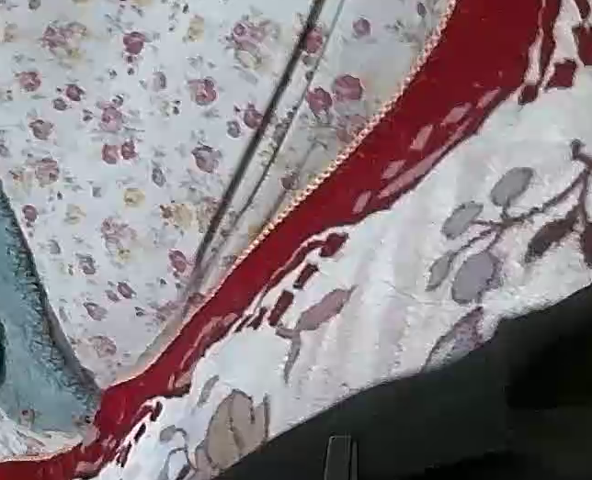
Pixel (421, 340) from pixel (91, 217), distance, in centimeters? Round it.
46cm
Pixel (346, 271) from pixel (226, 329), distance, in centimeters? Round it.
15cm
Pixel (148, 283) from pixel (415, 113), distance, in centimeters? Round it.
34cm
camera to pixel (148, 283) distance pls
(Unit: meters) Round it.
0.60m
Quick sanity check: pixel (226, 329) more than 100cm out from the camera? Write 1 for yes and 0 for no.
0
